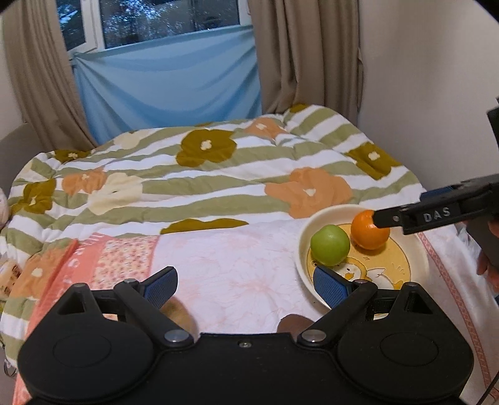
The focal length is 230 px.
Is the strip of image to the left of the green apple seen at (330,244) wider than the strip to its right? -> Yes.
In normalised coordinates running from -1 at the left edge to +1 at the right edge, is the orange seen at (366,235)'s horizontal coordinate negative or positive? -> Positive.
